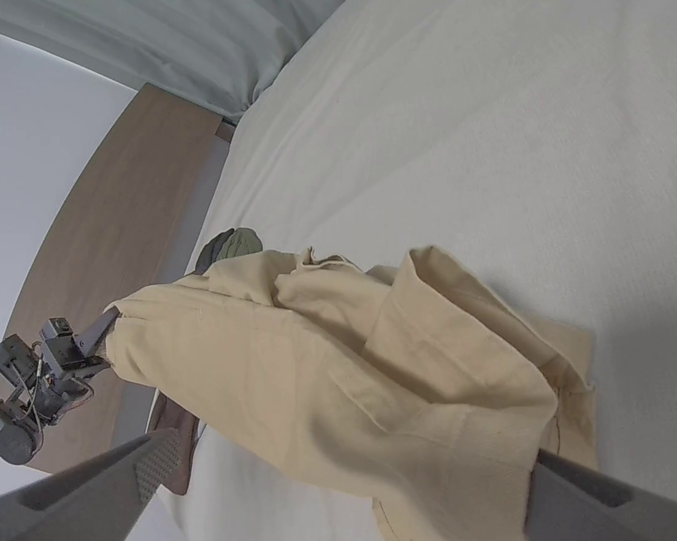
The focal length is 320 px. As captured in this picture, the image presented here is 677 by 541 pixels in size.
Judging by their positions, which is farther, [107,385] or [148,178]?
[148,178]

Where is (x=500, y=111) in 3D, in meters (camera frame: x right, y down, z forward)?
(0.134, -0.131, 0.230)

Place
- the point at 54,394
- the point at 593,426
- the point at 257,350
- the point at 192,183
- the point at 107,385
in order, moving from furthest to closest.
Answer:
the point at 192,183 > the point at 107,385 > the point at 54,394 > the point at 257,350 > the point at 593,426

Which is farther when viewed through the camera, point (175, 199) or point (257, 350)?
point (175, 199)

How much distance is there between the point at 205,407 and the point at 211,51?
1.344 m

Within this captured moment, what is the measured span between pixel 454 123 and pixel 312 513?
37.2 centimetres

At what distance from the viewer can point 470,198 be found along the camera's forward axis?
9.11 inches

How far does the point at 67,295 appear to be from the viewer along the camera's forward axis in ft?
2.513

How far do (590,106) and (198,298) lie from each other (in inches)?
13.18

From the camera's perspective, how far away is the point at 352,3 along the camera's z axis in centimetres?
77.2

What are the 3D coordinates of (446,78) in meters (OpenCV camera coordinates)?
(0.117, -0.206, 0.302)

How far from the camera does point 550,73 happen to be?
19.8cm

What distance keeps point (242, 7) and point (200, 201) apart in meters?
0.744

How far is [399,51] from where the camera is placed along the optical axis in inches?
16.04

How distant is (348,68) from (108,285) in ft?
2.979

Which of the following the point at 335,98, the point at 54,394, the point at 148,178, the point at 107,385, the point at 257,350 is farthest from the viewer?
the point at 148,178

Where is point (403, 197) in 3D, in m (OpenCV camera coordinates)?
(0.062, -0.068, 0.293)

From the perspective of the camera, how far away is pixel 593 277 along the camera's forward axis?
0.476 feet

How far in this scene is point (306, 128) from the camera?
582 millimetres

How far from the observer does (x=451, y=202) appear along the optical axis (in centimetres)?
24.5

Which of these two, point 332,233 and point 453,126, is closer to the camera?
point 453,126

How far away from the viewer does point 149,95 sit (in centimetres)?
113.0

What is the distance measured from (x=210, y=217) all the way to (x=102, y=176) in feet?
1.475
